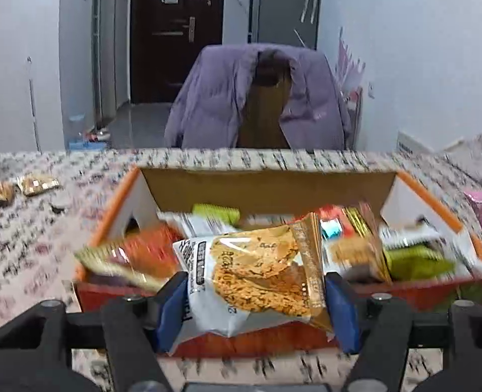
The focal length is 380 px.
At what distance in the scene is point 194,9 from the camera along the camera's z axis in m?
4.267

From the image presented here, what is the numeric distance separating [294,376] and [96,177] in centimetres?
45.1

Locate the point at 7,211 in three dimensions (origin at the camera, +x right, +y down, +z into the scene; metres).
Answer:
(-0.327, 0.022, 0.455)

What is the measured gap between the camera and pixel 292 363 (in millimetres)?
262

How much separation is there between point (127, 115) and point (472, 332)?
14.259 feet

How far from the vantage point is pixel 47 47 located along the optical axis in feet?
7.575

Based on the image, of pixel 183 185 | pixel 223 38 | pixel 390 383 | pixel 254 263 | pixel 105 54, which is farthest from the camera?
pixel 223 38

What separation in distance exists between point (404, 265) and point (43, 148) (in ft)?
9.447

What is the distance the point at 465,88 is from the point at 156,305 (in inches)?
51.84

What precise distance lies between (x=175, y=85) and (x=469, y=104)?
404.4 cm

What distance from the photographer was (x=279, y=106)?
1.223 metres

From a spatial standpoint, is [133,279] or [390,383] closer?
[390,383]

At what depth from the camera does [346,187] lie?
45.2 cm

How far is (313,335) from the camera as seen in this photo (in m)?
0.253

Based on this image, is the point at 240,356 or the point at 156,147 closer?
the point at 240,356

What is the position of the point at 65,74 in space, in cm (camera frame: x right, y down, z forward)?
(-133.7, -91.0, 253.7)

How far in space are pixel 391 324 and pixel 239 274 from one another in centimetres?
7.2

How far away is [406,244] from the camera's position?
30.2cm

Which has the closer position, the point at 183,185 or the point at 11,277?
the point at 11,277

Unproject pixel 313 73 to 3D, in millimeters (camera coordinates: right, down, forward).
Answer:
(239, -409, 1193)

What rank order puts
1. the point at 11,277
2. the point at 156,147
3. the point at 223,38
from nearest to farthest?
the point at 11,277 → the point at 156,147 → the point at 223,38

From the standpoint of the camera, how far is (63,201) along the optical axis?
0.492 m

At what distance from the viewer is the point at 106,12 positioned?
11.371 ft
